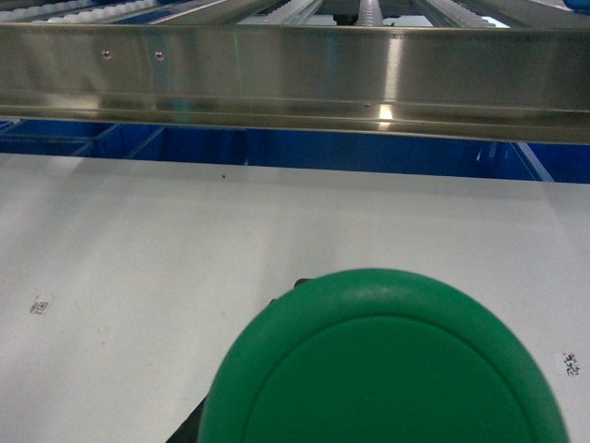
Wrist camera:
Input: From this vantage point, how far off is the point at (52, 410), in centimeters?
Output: 28.1cm
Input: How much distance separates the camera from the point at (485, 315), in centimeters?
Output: 6.7cm
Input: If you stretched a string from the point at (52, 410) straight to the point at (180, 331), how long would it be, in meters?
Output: 0.105m
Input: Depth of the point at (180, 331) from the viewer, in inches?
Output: 12.8in
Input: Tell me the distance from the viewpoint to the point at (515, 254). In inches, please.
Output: 14.5in
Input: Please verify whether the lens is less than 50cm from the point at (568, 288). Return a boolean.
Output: true
